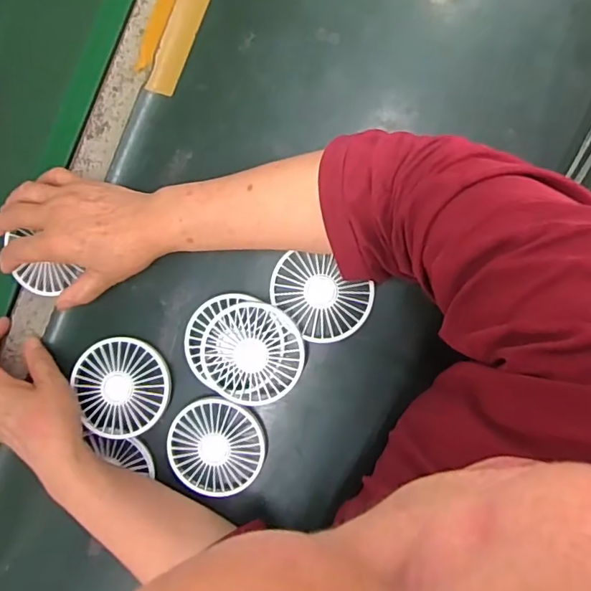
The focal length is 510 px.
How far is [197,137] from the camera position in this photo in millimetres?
453

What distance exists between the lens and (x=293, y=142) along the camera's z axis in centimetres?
44.9

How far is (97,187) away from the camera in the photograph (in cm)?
43.9

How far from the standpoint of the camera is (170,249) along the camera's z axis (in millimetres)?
423

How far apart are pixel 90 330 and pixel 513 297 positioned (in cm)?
36.5

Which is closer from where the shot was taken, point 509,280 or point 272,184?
point 509,280

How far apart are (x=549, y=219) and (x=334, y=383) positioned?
0.847ft

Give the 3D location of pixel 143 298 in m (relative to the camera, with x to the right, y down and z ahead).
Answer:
(-0.138, 0.003, 0.468)

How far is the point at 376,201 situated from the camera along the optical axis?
36.5 cm

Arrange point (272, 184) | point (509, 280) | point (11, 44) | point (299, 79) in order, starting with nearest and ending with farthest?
1. point (509, 280)
2. point (272, 184)
3. point (299, 79)
4. point (11, 44)

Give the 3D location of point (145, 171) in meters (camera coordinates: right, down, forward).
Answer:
(-0.131, -0.108, 0.447)

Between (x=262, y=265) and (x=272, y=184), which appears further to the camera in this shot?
(x=262, y=265)

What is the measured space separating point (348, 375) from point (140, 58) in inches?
12.98

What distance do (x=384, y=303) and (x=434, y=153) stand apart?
0.141m

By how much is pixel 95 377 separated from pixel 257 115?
277 millimetres

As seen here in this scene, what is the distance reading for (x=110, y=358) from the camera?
46.7cm

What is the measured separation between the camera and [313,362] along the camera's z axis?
1.512 feet

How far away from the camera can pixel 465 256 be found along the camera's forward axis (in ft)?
0.907

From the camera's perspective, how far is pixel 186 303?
0.465 meters

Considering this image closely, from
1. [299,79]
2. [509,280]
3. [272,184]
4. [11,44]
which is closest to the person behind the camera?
[509,280]

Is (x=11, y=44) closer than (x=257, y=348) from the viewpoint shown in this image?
No

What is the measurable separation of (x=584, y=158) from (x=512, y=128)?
6.2 cm

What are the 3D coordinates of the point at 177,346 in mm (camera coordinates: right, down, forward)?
(-108, 47, 470)
